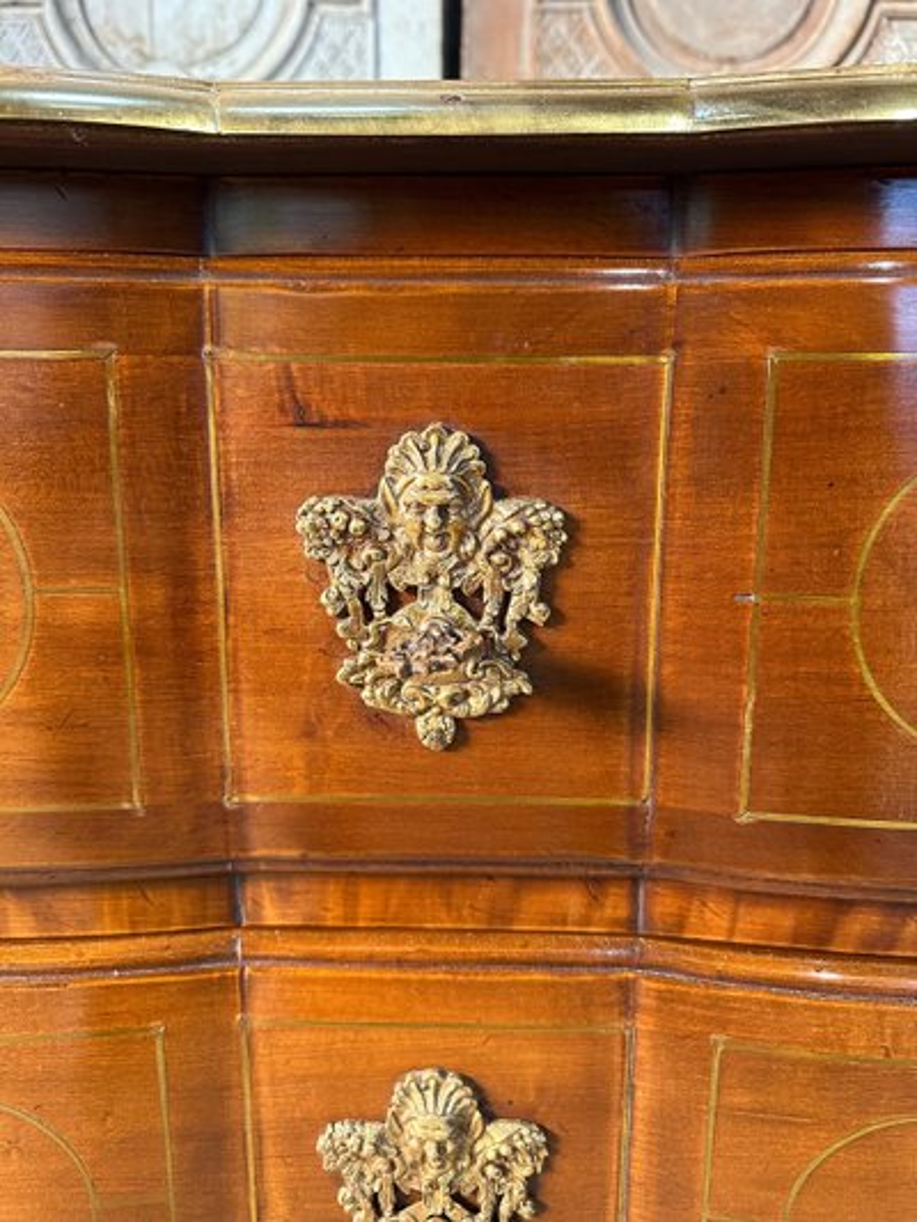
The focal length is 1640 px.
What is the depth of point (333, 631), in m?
0.666
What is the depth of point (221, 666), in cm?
67.2
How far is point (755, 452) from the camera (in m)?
0.635
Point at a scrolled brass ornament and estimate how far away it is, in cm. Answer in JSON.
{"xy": [443, 576], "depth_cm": 64.5}
